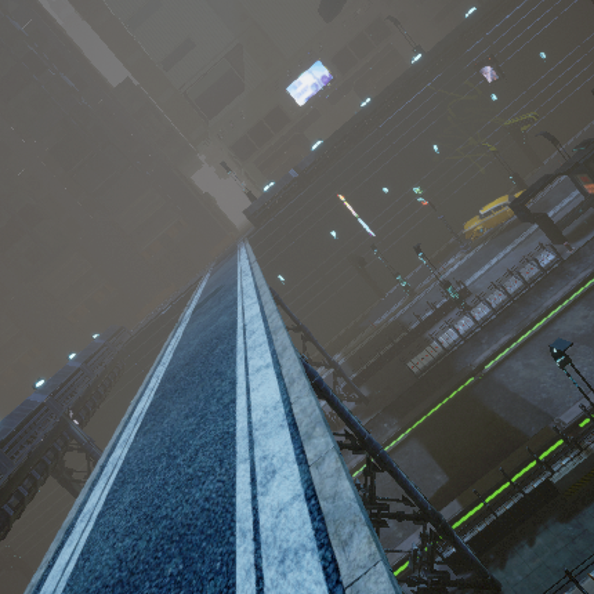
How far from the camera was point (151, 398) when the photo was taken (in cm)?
1093

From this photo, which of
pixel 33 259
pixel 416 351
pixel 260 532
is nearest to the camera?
pixel 260 532

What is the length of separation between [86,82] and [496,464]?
53.8 m

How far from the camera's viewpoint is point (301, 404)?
500 cm

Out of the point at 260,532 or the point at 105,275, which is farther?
the point at 105,275

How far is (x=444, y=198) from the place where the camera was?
40.6m

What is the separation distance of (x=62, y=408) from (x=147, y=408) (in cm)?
1974

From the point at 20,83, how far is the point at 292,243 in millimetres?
35730

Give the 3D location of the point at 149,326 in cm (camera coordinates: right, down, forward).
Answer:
(-1344, 257, 3906)

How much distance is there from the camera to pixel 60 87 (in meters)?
44.2

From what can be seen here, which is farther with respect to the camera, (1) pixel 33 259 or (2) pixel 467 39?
(1) pixel 33 259

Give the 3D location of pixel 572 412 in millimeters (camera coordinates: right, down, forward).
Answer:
(10718, 4415, 19363)

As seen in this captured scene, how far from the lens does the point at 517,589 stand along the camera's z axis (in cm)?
1521

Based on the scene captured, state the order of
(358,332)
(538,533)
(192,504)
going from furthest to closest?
(358,332) → (538,533) → (192,504)

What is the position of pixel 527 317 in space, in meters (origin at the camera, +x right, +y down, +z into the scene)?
(12.37, 0.92, 26.01)

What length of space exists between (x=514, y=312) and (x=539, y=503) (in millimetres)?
12882

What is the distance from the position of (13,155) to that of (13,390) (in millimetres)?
29039

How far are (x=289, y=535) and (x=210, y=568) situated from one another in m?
0.85

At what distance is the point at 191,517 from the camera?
185 inches

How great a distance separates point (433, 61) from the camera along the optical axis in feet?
128

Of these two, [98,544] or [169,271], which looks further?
[169,271]

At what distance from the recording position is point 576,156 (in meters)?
28.1

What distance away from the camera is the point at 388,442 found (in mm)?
25908
